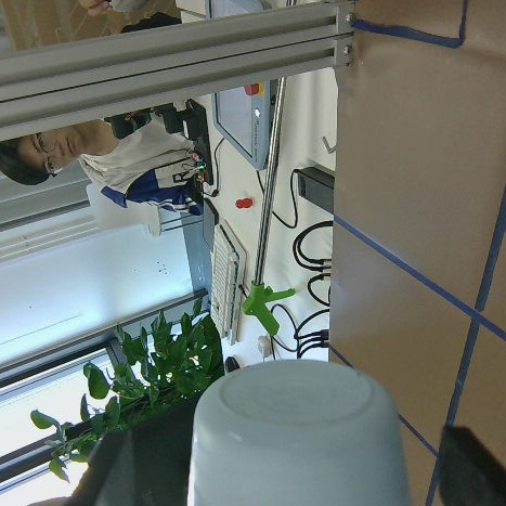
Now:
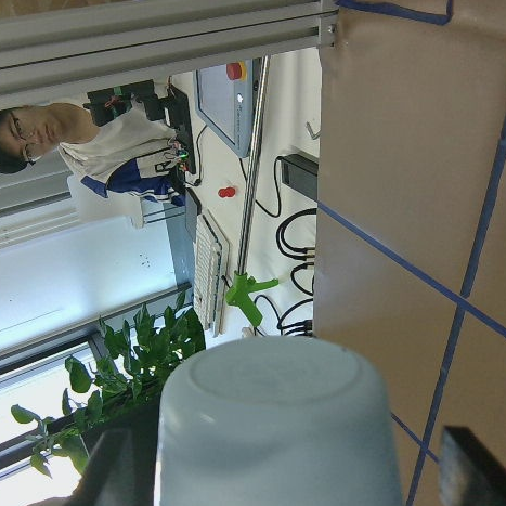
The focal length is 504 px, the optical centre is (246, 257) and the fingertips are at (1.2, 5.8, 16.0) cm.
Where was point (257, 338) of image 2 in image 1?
[277, 362]
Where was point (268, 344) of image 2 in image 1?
[288, 367]
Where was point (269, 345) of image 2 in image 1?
[290, 368]
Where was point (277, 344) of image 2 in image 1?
[297, 368]
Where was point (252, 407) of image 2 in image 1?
[274, 426]
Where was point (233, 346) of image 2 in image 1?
[257, 369]
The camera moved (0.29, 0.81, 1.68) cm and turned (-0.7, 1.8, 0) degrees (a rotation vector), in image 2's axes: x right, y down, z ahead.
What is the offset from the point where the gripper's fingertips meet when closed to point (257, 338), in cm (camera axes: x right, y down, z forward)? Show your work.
In image 1: (277, 362)
Lens distortion: small
Corrected for the turn = (277, 362) rotated by (0.7, -1.8, 0) degrees = (261, 355)
Parallax in y = 355 - 338 = 17 px
Pixels from centre = 355 - 257 = 98 px
Depth = (focal length * move down - pixels from centre * move ahead) / parallax = (504 * 0.81 - 98 * 1.68) / 17 = (408.24 - 164.64) / 17 = 243.6 / 17 = 14.3 cm
Right of the camera = (x - centre x) * depth / focal length = (257 - 246) * 14.3 / 504 = 0.3 cm
Down from the camera = (y - centre y) * depth / focal length = (338 - 257) * 14.3 / 504 = 2.3 cm
From the fingertips = (right, down, depth) - fingertips = (0.3, 2.3, 14.3) - (1.2, 5.8, 16.0) = (-0.9, -3.5, -1.7) cm
Between the fingers? no
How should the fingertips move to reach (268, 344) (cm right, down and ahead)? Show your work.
In image 1: (288, 367)
Lens distortion: small
Corrected for the turn = (288, 367) rotated by (0.7, -1.8, 0) degrees = (272, 360)
Parallax in y = 360 - 344 = 16 px
Pixels from centre = 360 - 257 = 103 px
Depth = (focal length * move down - pixels from centre * move ahead) / parallax = (504 * 0.81 - 103 * 1.68) / 16 = (408.24 - 173.04) / 16 = 235.2 / 16 = 14.7 cm
Right of the camera = (x - centre x) * depth / focal length = (268 - 246) * 14.7 / 504 = 0.6 cm
Down from the camera = (y - centre y) * depth / focal length = (344 - 257) * 14.7 / 504 = 2.5 cm
From the fingertips = (right, down, depth) - fingertips = (0.6, 2.5, 14.7) - (1.2, 5.8, 16.0) = (-0.6, -3.3, -1.3) cm
Between the fingers? no
